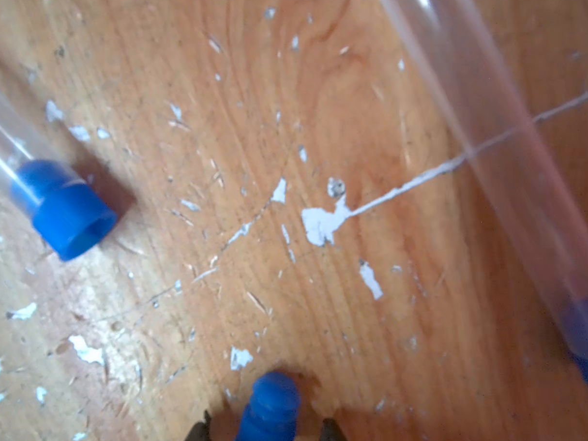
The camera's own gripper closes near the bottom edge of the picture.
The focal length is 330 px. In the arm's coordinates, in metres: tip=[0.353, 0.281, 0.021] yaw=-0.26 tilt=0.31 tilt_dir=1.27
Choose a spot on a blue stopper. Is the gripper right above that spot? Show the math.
Blue stopper: pixel (267, 431)
Where the gripper would land: (267, 438)
Offset right in the image ≈ 0.000 m
Offset up in the image ≈ 0.008 m
Image right, in the arm's axes = (cos(yaw), sin(yaw)) = (cos(-0.26), sin(-0.26)) = (0.966, -0.257)
Image up, in the arm's axes = (-sin(yaw), cos(yaw)) = (0.257, 0.966)
Move = offset right × image right + offset up × image up = 0.000 × (0.966, -0.257) + 0.008 × (0.257, 0.966) = (0.002, 0.008) m
Goal = tip + move = (0.353, 0.281) + (0.002, 0.008) = (0.355, 0.289) m
Distance to move = √(0.002² + 0.008²) = 0.008 m
Lined up (within 0.02 m)? 0.008 < 0.02, so yes
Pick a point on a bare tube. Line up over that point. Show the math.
Bare tube: pixel (431, 9)
Where the gripper would land: (267, 438)
Offset right in the image ≈ 0.041 m
Offset up in the image ≈ 0.108 m
Image right, in the arm's axes = (cos(yaw), sin(yaw)) = (cos(-0.26), sin(-0.26)) = (0.966, -0.257)
Image up, in the arm's axes = (-sin(yaw), cos(yaw)) = (0.257, 0.966)
Move = offset right × image right + offset up × image up = 0.041 × (0.966, -0.257) + 0.108 × (0.257, 0.966) = (0.067, 0.094) m
Goal = tip + move = (0.353, 0.281) + (0.067, 0.094) = (0.420, 0.375) m
Distance to move = √(0.067² + 0.094²) = 0.115 m
Lined up to begin with (within 0.02 m)? 0.115 ≥ 0.02, so no
